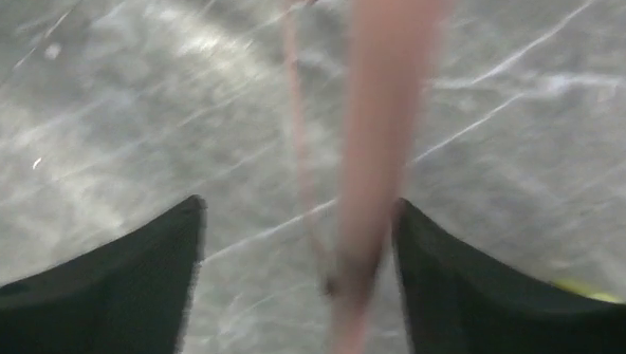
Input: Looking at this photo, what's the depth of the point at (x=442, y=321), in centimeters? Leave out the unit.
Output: 9.2
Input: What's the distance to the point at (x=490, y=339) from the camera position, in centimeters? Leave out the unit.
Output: 6.7
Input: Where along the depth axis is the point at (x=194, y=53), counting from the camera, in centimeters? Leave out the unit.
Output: 24.9
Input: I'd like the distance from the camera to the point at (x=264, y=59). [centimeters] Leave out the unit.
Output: 25.1
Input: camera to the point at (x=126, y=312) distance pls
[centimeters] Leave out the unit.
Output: 9.2
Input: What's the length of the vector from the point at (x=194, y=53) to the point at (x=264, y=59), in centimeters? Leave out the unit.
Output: 3.9
